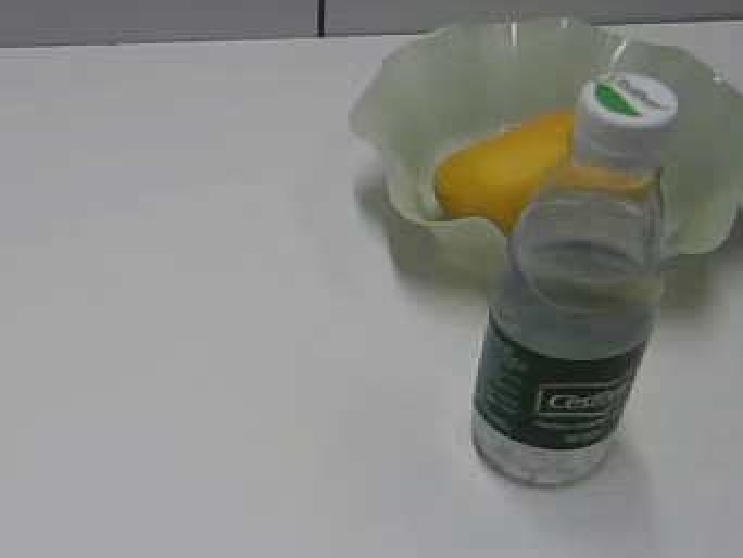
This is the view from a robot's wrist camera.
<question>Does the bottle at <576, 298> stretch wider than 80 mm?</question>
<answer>No.</answer>
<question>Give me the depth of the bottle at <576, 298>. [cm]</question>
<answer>Estimated at 37.6 cm.</answer>
